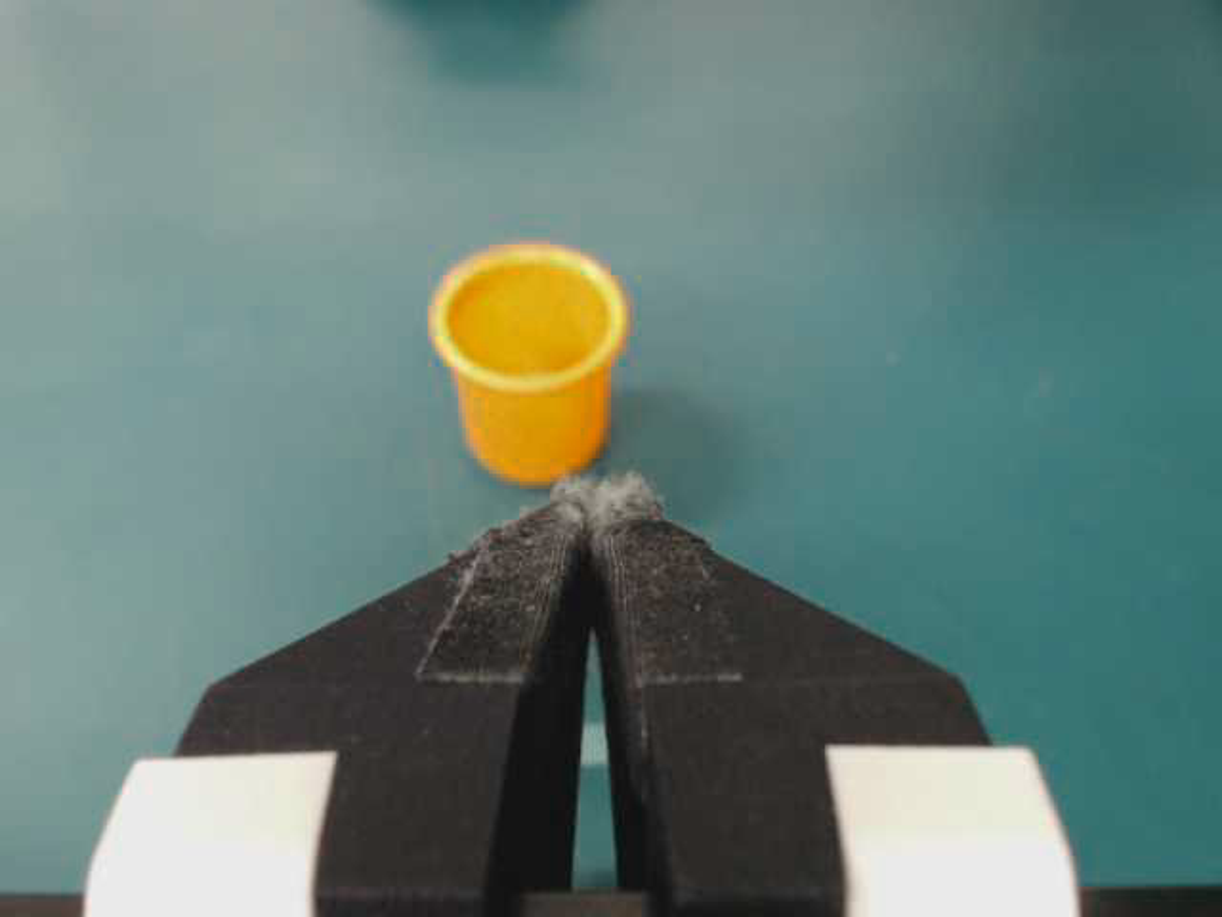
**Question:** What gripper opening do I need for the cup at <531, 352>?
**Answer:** 2.2 in

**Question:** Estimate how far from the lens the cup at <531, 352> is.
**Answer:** 16.9 in

